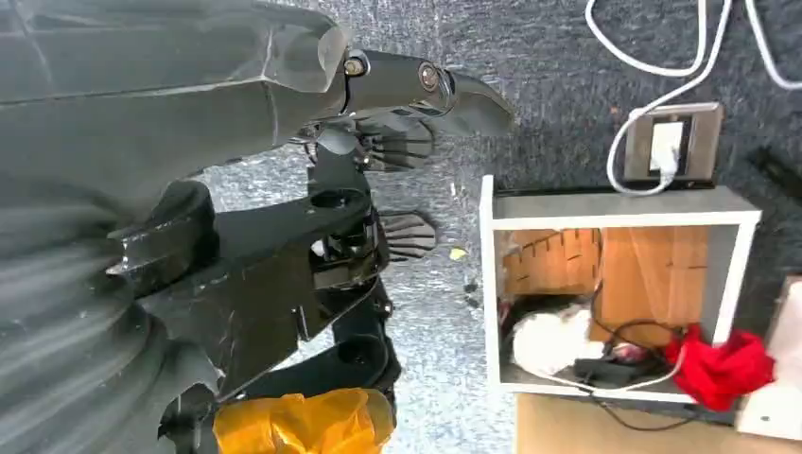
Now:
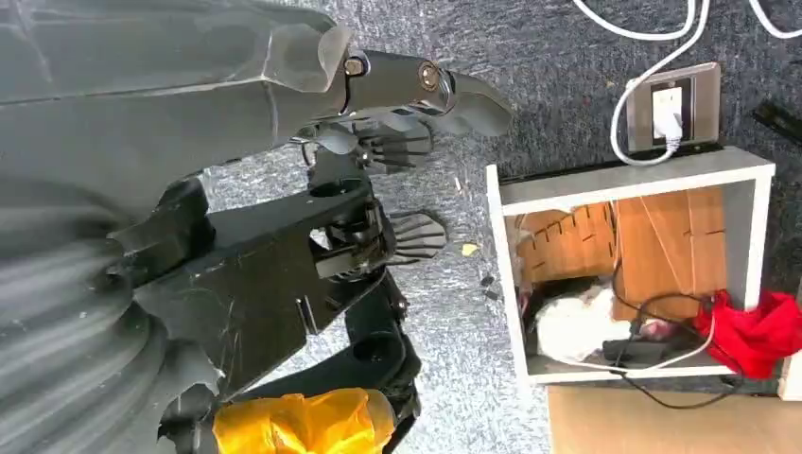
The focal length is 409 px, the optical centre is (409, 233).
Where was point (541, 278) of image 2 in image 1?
[523, 291]
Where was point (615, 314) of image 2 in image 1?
[590, 334]
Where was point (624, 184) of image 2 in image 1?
[614, 213]
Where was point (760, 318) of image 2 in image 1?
[727, 355]
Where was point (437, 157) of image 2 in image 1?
[436, 161]
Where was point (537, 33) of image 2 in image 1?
[549, 52]
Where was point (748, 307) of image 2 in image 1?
[717, 343]
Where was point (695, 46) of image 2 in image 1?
[701, 85]
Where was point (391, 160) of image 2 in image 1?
[389, 159]
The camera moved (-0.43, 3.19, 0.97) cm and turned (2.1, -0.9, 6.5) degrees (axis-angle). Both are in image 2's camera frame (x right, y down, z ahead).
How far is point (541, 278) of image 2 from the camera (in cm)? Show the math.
Same point in image 1: (523, 291)
Lens distortion: small
With the camera's turn undone = (523, 291) rotated by (-2.1, 0.9, -6.5) degrees = (537, 293)
Parallax in y = 293 − 278 = 15 px
Pixels from centre = 293 − 233 = 60 px
Depth = (focal length × move down − pixels from centre × move ahead) ÷ parallax = (409 × 3.19 − 60 × 0.97) ÷ 15 = (1304.71 − 58.2) ÷ 15 = 1246.51 ÷ 15 = 83.1 cm
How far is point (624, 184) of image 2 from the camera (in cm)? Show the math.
Same point in image 1: (614, 213)
Lens distortion: small
With the camera's turn undone = (614, 213) rotated by (-2.1, 0.9, -6.5) degrees = (619, 204)
Parallax in y = 204 − 184 = 20 px
Pixels from centre = 204 − 233 = -29 px
Depth = (focal length × move down − pixels from centre × move ahead) ÷ parallax = (409 × 3.19 − (-29) × 0.97) ÷ 20 = (1304.71 − (-28.13)) ÷ 20 = 1332.84 ÷ 20 = 66.6 cm
